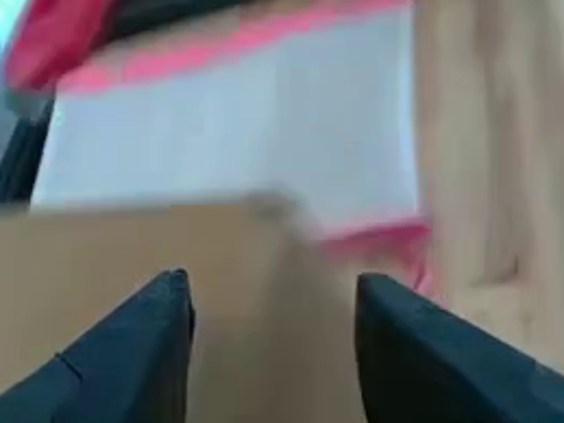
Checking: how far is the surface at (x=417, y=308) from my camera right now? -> Around 9.3 centimeters
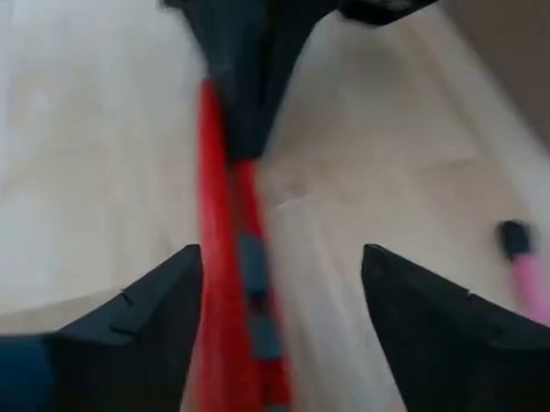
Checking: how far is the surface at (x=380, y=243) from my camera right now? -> Around 15.9 centimeters
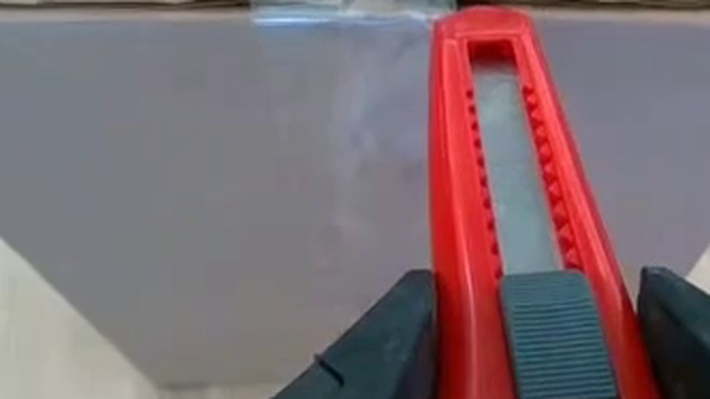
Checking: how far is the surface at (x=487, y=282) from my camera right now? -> Around 9.2 centimeters
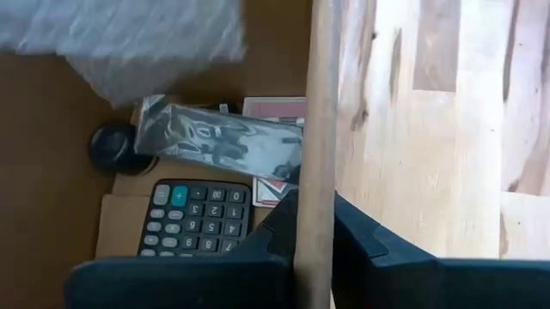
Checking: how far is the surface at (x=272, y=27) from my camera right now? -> Around 19.0 centimeters
